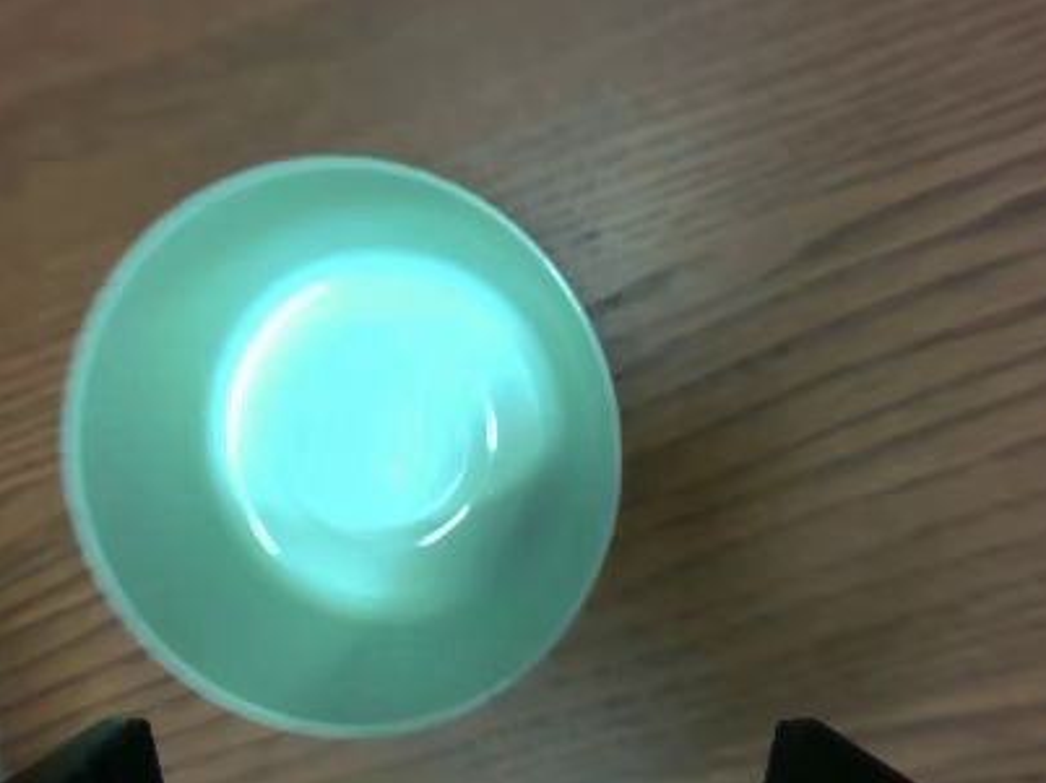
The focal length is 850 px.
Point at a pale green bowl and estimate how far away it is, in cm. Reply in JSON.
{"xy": [342, 448], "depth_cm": 22.2}
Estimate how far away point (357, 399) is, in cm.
22.0
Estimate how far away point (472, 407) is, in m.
0.21
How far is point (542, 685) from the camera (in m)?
0.22
